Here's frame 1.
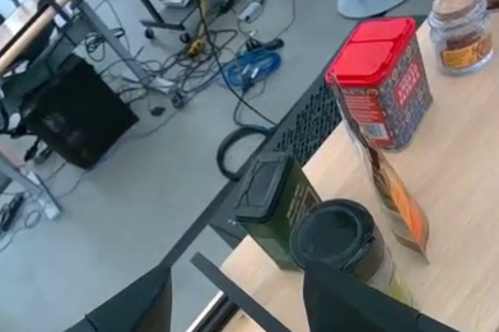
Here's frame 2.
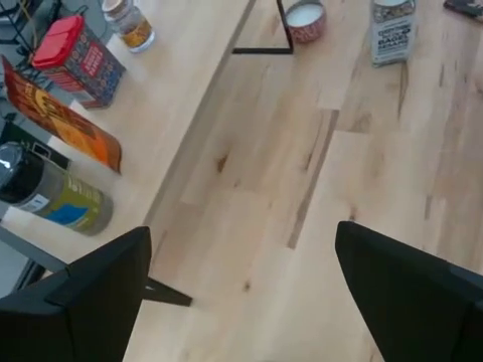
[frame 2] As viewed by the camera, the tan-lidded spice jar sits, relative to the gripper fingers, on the left.
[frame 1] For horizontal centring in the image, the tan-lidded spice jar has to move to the left.
